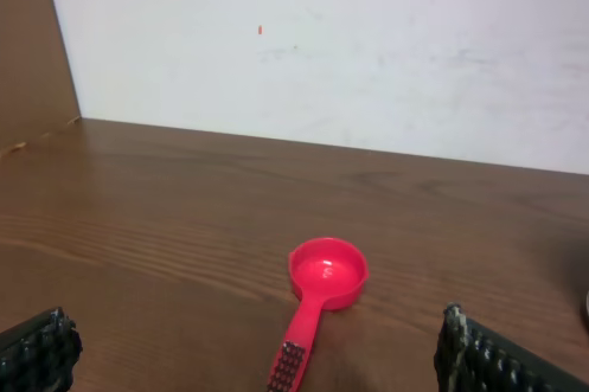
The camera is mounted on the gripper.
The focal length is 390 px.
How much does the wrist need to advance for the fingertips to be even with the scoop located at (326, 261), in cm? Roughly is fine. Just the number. 21
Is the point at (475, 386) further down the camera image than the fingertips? yes
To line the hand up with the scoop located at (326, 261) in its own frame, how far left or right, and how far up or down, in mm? 58 to the right; 124 down
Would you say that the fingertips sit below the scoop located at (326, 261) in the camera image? yes
